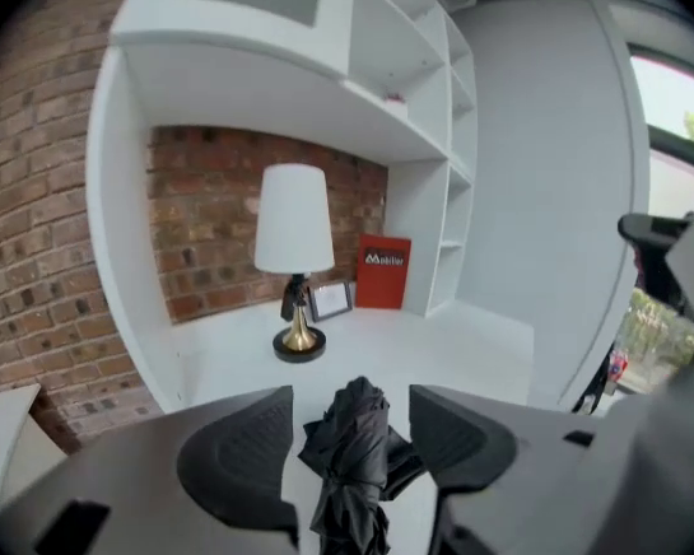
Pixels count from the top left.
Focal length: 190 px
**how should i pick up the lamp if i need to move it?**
hold it by the base or stem rather than the shade, and keep it upright.

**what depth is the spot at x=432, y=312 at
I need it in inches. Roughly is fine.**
About 26 inches.

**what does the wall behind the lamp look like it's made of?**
reddish-brown brick

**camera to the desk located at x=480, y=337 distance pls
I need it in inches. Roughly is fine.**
About 20 inches.

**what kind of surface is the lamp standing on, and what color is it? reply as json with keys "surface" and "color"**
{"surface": "desk or shelf top", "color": "white"}

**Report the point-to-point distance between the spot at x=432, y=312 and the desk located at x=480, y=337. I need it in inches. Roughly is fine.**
About 8 inches.

